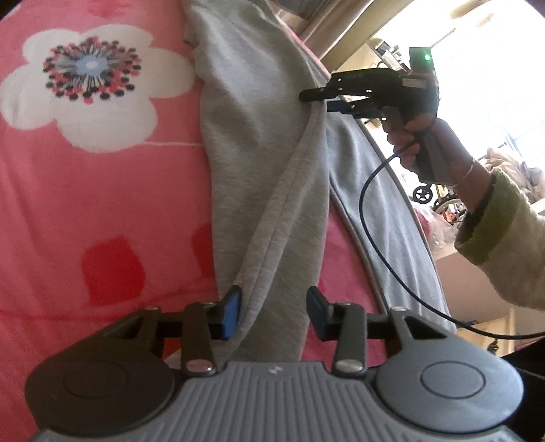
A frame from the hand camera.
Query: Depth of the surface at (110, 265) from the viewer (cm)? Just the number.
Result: 13.6
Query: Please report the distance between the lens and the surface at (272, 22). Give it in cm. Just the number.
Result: 37.5
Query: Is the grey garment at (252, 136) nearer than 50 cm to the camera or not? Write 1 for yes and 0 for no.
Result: 1
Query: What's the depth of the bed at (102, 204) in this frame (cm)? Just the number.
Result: 14.3
